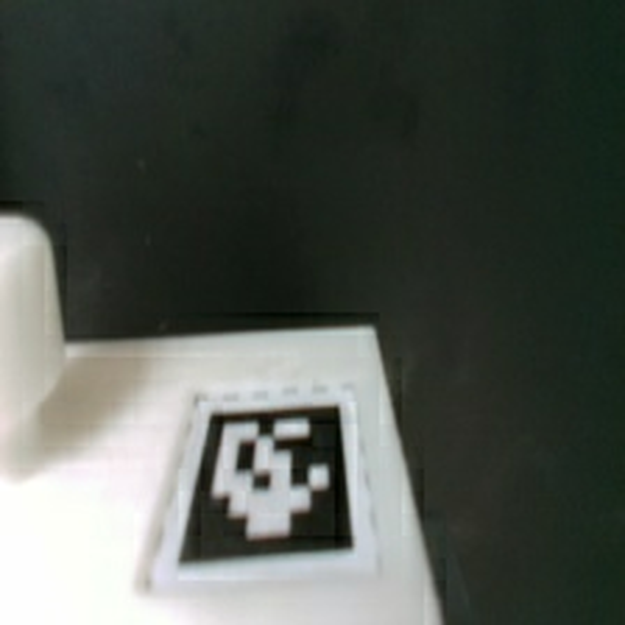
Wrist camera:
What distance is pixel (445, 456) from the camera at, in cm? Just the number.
14.6
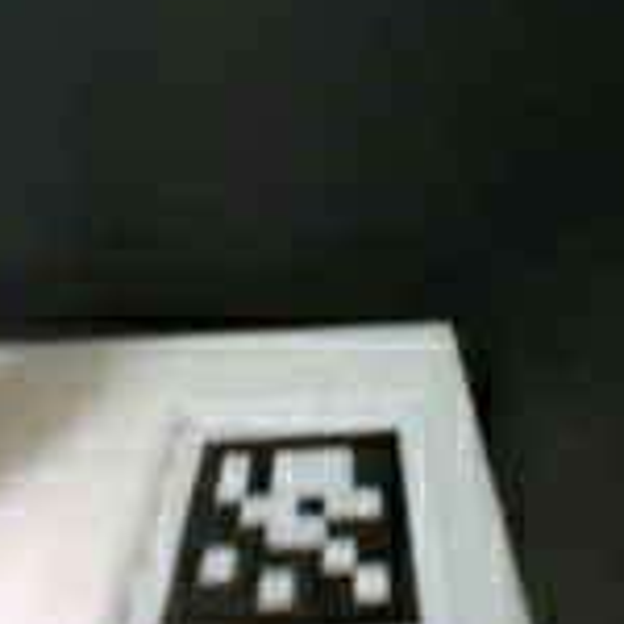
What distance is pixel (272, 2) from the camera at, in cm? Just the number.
8.5
